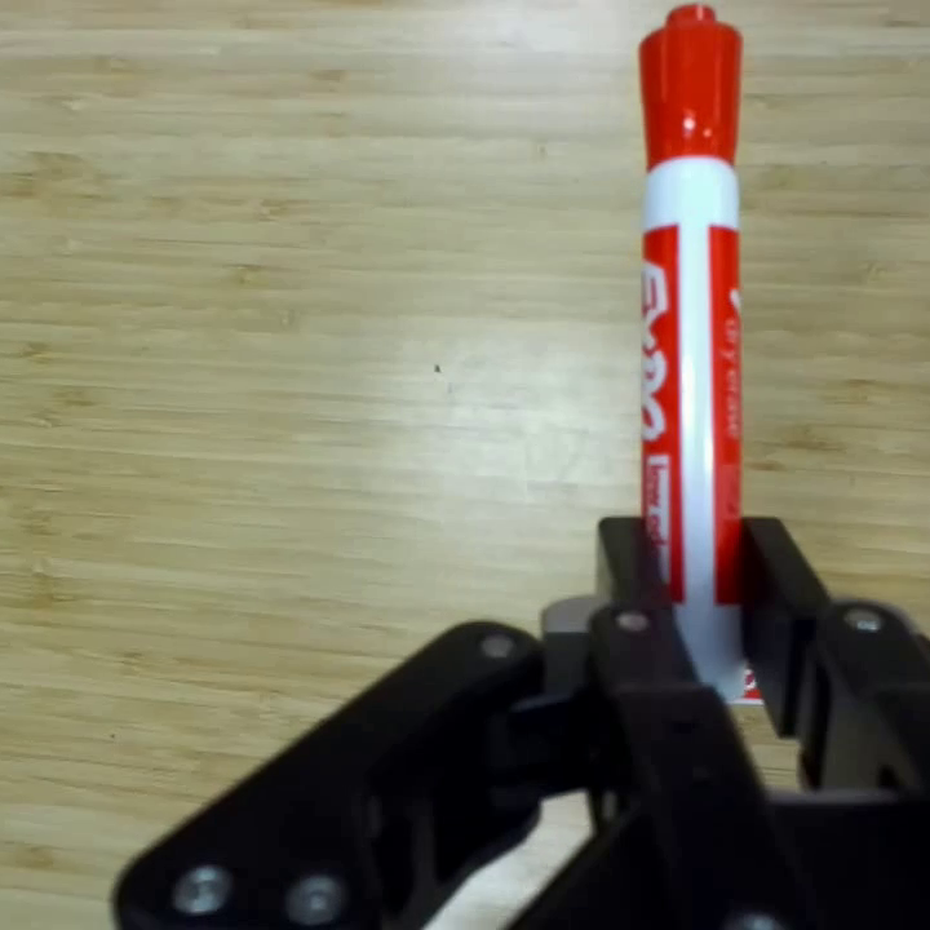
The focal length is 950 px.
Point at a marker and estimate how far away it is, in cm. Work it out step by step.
Position in the image: (690, 53)
Edge pixels: (642, 352), (739, 351)
Size in the image = sqrt((739 - 642)**2 + (352 - 351)**2) = 97 px
Actual size ~ 1.7 cm
Depth = focal length * actual size / size in the image = 950 * 1.7 / 97 = 16.6 cm
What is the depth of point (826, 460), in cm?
30.5
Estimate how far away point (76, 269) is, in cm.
34.3
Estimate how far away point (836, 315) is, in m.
0.31
